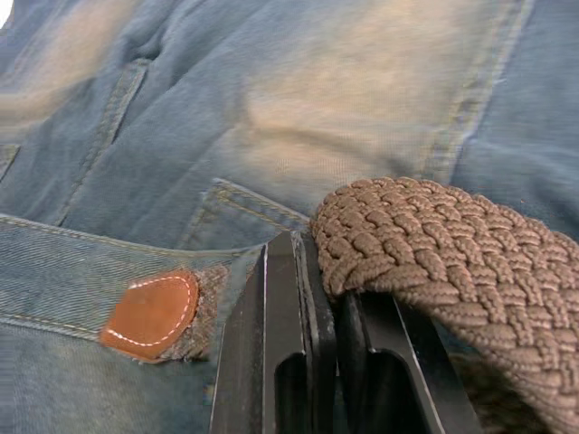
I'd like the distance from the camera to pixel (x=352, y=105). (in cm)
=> 17.4
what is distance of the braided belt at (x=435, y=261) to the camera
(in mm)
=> 60
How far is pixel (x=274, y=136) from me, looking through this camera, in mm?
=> 176
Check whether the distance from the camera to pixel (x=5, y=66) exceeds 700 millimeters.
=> no
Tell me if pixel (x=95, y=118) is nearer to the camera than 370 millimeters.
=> yes
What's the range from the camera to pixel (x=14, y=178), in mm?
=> 205
